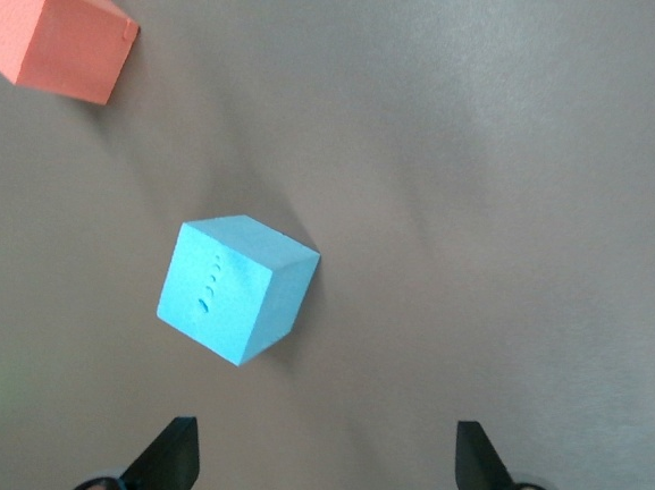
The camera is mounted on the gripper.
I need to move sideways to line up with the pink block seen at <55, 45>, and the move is 16.2 cm to the left.
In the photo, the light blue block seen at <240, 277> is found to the left of the gripper.
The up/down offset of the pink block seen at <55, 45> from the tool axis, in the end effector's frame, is 18.7 cm up.
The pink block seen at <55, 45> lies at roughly 25.1 cm from the camera.
